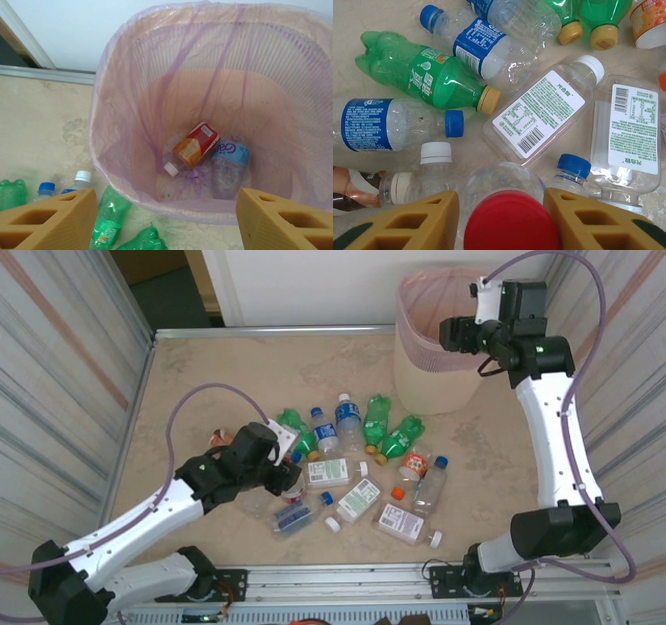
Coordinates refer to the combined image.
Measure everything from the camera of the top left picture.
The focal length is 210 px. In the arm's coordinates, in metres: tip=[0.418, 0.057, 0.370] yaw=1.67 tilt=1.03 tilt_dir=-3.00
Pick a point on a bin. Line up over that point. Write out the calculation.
Bin: pixel (99, 109)
Where the gripper would land: (172, 215)
Gap right in the picture ≈ -0.067 m
Gap up in the picture ≈ 0.091 m
Picture right, in the arm's axes = (cos(yaw), sin(yaw)) = (cos(1.67), sin(1.67)) = (-0.099, 0.995)
Picture up, in the arm's axes = (-sin(yaw), cos(yaw)) = (-0.995, -0.099)
Move = gap right × picture right + gap up × picture up = -0.067 × (-0.099, 0.995) + 0.091 × (-0.995, -0.099) = (-0.084, -0.076) m
Goal = tip + move = (0.418, 0.057) + (-0.084, -0.076) = (0.334, -0.019) m
Distance to move = √((-0.084)² + (-0.076)²) = 0.113 m
Lined up already (within 0.02 m)? 0.113 ≥ 0.02, so no
